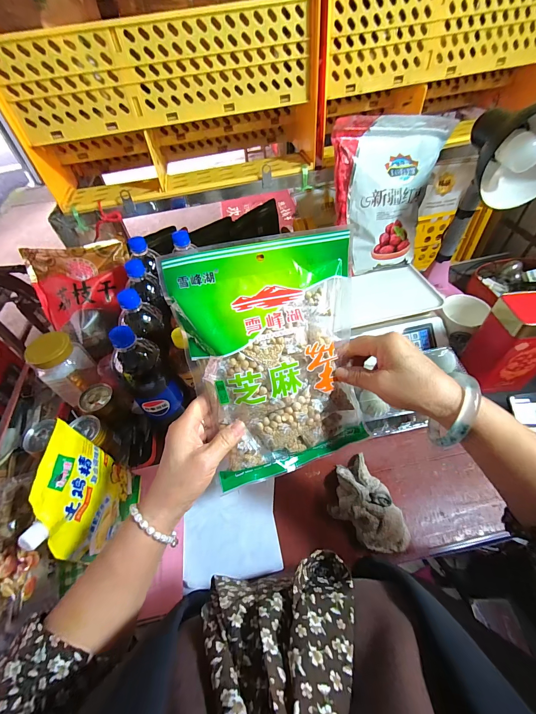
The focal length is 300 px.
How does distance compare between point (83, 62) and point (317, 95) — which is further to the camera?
point (317, 95)

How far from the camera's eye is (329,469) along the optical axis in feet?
1.630

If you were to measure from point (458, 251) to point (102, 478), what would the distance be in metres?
0.920

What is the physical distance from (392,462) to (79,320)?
0.636 metres

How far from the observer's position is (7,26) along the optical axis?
389 millimetres

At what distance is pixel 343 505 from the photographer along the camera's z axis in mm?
432

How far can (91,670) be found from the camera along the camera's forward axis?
231 millimetres

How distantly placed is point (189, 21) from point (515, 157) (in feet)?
1.641

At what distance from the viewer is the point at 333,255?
0.992ft

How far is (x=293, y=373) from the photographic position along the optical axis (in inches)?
11.76

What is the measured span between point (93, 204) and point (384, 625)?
2.231 ft

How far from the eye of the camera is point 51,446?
1.146 feet

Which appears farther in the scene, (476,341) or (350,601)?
(476,341)

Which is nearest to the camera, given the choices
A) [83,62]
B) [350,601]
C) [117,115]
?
[350,601]

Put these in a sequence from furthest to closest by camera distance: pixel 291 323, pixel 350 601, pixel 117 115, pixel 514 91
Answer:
pixel 514 91
pixel 117 115
pixel 291 323
pixel 350 601

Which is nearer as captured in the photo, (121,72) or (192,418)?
(192,418)

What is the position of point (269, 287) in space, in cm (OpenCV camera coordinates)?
(0.2, -6.8, 29.1)

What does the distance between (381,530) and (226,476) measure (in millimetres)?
243

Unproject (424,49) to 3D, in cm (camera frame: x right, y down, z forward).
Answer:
(24.5, -48.1, 47.1)

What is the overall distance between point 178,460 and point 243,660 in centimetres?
14.4

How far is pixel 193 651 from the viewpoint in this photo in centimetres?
18.6

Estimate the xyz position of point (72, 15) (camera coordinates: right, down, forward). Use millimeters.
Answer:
(-253, -442, 390)

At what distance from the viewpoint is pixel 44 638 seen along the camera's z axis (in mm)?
232
